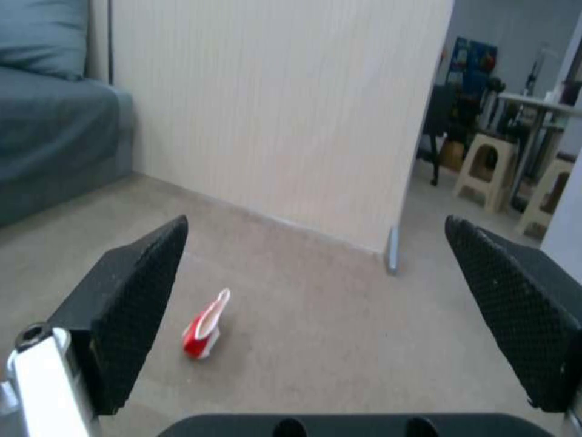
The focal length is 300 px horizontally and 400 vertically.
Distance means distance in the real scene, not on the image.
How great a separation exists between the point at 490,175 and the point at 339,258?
85.56 inches

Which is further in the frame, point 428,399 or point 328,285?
point 328,285

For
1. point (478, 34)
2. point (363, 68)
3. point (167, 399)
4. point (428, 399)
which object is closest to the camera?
point (167, 399)

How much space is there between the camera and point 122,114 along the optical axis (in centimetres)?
124.3

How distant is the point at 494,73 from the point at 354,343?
246.73 inches

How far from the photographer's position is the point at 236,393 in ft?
2.00

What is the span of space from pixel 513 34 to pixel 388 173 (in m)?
5.84

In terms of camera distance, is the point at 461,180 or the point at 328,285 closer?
the point at 328,285

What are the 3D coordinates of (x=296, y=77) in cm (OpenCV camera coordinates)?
(1.8, -43.0, 119.9)

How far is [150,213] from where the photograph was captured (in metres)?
1.15

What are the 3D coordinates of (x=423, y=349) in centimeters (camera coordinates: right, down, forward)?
(37.9, 28.3, 85.2)

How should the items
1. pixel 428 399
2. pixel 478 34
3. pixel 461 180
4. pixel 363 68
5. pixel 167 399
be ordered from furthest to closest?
pixel 478 34 → pixel 461 180 → pixel 363 68 → pixel 428 399 → pixel 167 399

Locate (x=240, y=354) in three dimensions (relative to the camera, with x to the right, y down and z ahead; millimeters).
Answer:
(-120, 237, 692)

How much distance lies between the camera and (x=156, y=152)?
1397 mm

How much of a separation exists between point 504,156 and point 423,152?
1031 millimetres

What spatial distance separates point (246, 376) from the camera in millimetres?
648

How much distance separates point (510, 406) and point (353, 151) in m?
0.81

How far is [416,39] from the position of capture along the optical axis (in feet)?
3.54

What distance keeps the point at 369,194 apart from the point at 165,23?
1016 mm

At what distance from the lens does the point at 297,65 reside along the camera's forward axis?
1186 mm

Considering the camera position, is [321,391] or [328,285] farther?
[328,285]

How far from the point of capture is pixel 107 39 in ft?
4.16

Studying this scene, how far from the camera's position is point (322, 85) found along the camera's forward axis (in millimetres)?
1190
